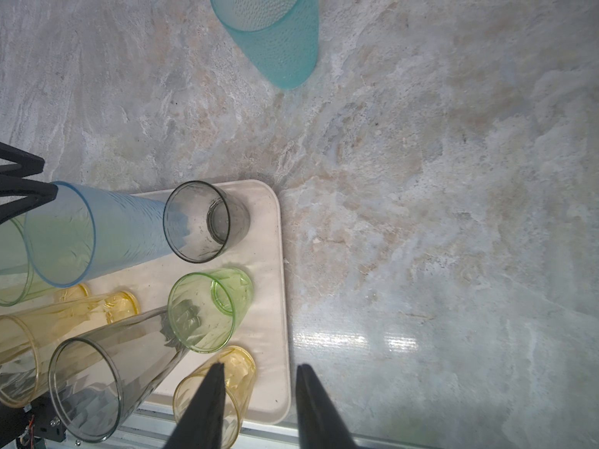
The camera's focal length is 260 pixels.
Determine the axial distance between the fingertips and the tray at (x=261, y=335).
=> roughly 17 cm
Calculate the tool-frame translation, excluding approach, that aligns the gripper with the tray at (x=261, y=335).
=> left: 1 cm, then down: 16 cm
